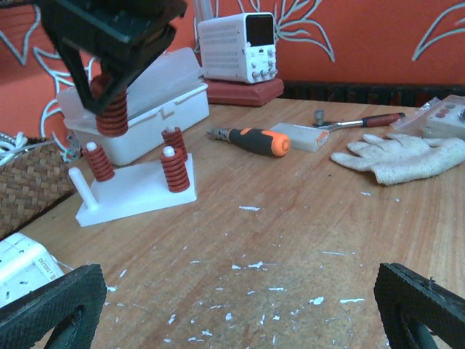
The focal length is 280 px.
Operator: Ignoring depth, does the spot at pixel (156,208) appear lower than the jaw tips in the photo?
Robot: no
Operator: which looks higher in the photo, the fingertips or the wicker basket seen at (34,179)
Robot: the wicker basket seen at (34,179)
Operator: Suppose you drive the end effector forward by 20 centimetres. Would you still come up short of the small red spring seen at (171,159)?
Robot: yes
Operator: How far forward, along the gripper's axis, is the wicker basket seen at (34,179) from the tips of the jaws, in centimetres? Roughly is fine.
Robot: approximately 27 centimetres
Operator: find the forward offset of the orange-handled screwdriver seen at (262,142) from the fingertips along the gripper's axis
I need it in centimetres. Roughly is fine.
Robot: approximately 35 centimetres
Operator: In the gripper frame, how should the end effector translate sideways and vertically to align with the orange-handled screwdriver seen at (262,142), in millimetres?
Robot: right: 34 millimetres; down: 68 millimetres
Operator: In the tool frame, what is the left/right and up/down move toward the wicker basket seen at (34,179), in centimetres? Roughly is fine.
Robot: left: 28 centimetres; down: 10 centimetres
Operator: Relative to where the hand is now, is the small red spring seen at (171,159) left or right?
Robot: left
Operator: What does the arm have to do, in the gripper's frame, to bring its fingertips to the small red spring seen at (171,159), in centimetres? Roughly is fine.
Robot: left: 9 centimetres; down: 6 centimetres; forward: 26 centimetres
